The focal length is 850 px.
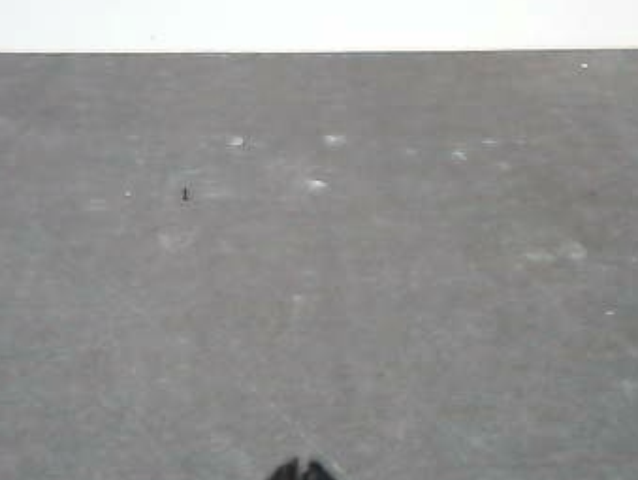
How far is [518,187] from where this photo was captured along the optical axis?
512 millimetres

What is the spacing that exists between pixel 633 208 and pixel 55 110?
0.391 metres

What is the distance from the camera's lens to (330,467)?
29.8 cm

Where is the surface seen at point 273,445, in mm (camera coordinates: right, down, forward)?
(-17, 75, 308)

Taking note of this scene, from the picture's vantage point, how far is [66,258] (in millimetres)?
427

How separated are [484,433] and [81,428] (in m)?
0.151

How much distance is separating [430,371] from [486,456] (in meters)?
0.053

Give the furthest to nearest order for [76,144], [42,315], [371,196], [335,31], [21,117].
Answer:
[335,31] → [21,117] → [76,144] → [371,196] → [42,315]

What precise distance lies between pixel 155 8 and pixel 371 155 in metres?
0.273

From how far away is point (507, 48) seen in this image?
763 mm

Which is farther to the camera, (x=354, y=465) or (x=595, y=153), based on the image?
(x=595, y=153)

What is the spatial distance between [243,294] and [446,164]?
0.197m

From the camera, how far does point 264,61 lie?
726 mm

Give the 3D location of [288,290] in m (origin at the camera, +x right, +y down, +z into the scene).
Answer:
(-0.014, 0.024, 0.404)

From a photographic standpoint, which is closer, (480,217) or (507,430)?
(507,430)

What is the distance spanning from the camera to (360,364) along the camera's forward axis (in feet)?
1.158

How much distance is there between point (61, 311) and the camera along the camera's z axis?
15.09 inches

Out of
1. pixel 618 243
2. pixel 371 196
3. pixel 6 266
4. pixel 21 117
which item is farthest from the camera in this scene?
pixel 21 117

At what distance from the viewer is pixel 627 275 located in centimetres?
42.2

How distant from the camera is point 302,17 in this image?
73.6 cm

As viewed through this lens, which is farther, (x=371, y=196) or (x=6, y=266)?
(x=371, y=196)

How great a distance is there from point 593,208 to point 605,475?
0.223m

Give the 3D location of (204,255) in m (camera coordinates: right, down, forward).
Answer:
(-0.058, 0.008, 0.433)
